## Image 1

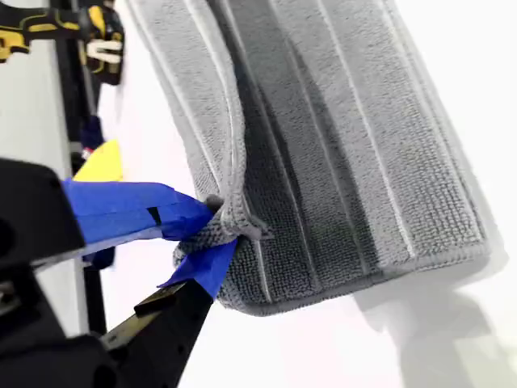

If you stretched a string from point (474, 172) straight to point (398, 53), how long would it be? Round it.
~6 cm

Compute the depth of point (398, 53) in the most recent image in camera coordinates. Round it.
~16 cm

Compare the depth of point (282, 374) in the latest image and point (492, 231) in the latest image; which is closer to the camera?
point (492, 231) in the latest image

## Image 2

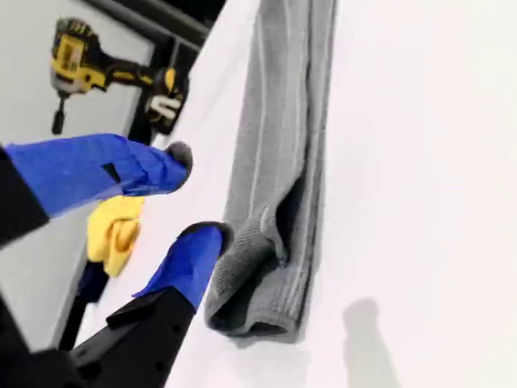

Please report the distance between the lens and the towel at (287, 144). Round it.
~25 cm

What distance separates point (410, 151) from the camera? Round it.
~18 cm

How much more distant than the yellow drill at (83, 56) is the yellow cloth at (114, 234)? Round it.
~10 cm

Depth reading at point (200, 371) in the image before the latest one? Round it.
~33 cm

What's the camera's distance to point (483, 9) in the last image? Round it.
~17 cm

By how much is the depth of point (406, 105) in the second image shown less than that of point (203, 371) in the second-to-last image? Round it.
13 cm

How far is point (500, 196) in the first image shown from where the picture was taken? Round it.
~14 cm

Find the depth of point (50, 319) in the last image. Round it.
~86 cm

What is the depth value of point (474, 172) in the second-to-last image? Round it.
~14 cm

